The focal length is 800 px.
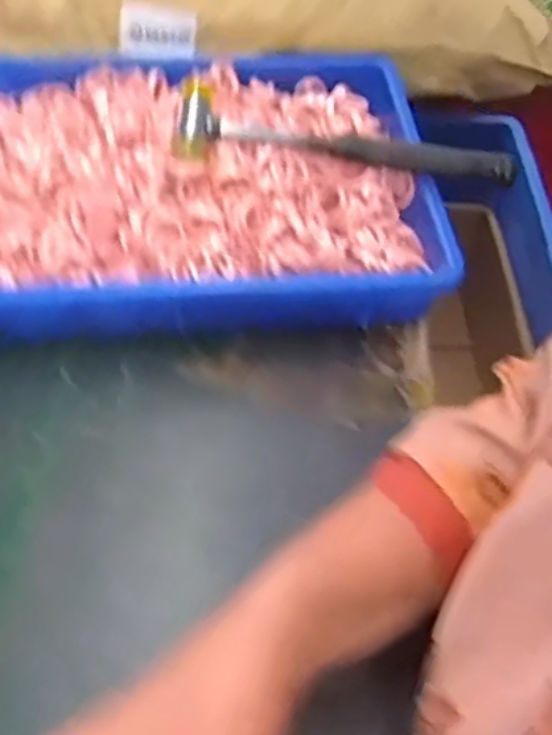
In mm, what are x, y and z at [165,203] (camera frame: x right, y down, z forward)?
(-74, -110, 527)

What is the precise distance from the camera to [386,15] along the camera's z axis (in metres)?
0.636

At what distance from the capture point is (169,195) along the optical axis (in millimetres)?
526

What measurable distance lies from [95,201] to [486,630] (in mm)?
361

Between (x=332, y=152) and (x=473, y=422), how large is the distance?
238mm

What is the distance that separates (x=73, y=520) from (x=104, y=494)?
2.3cm

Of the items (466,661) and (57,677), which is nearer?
(466,661)

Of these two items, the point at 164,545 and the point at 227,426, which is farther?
the point at 227,426

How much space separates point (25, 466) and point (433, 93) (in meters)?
0.456

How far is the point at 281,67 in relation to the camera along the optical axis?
0.611 m

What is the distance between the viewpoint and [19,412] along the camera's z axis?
49.7 cm

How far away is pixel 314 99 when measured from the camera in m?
0.587

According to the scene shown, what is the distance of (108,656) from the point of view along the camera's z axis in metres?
0.420

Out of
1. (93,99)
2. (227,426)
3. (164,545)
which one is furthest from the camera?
(93,99)

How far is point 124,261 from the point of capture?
1.694ft

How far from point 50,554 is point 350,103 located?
38.7 cm

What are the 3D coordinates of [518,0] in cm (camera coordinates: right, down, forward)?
(19.9, -30.2, 62.7)

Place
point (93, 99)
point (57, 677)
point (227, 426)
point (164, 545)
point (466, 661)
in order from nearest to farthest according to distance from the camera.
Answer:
point (466, 661)
point (57, 677)
point (164, 545)
point (227, 426)
point (93, 99)

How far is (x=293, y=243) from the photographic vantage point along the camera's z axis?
0.513 meters

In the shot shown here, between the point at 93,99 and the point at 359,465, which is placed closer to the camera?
the point at 359,465

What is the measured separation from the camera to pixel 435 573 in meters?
0.354

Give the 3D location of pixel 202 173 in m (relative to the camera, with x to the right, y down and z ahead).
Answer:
(-0.049, -0.130, 0.522)

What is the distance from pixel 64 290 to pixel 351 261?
18.4 centimetres
